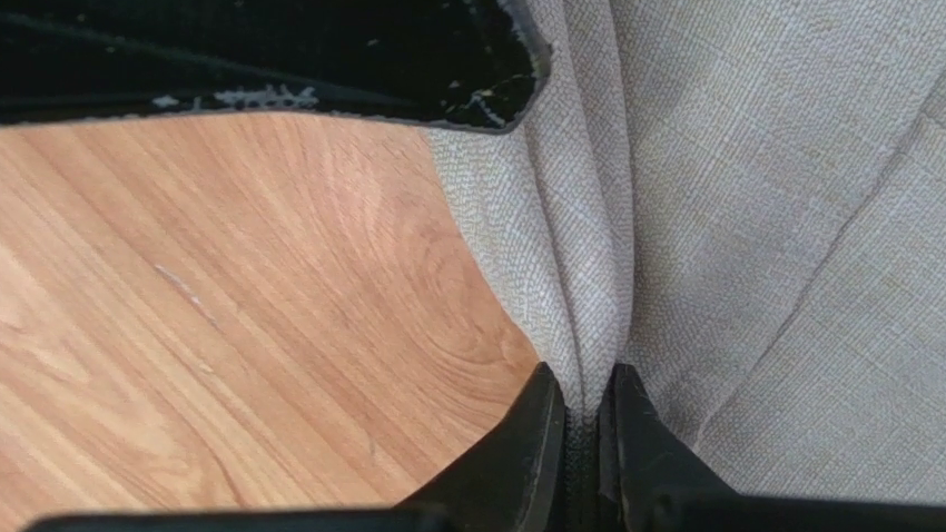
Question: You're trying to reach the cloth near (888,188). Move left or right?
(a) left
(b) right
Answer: b

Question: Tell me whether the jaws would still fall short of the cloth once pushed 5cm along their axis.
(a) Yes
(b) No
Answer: b

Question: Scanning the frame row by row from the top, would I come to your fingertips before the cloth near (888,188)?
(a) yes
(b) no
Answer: b

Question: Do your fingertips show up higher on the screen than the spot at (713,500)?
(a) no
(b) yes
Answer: b

